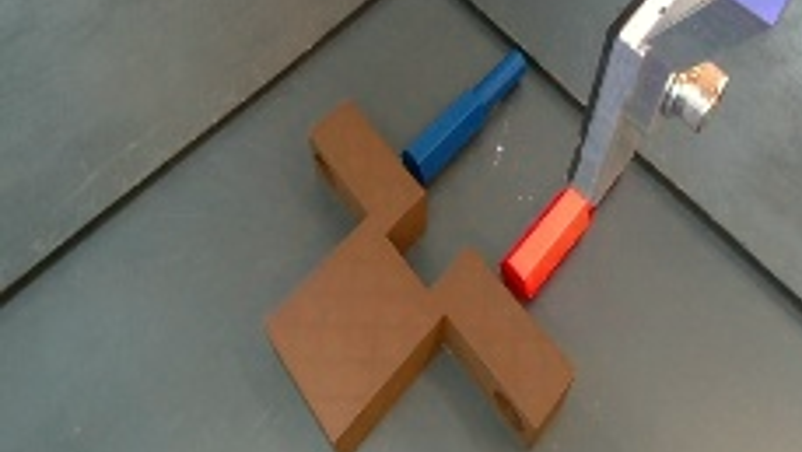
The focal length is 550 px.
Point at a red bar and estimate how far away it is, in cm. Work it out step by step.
Position in the image: (551, 247)
Opposite edges: (530, 230), (566, 258)
Apparent size = sqrt((566 - 530)**2 + (258 - 230)**2) = 46 px
Actual size ~ 2.4 cm
Distance from the camera = focal length * actual size / apparent size = 550 * 2.4 / 46 = 28.7 cm
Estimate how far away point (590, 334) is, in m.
0.302
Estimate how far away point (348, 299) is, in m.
0.278
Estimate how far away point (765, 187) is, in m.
0.313
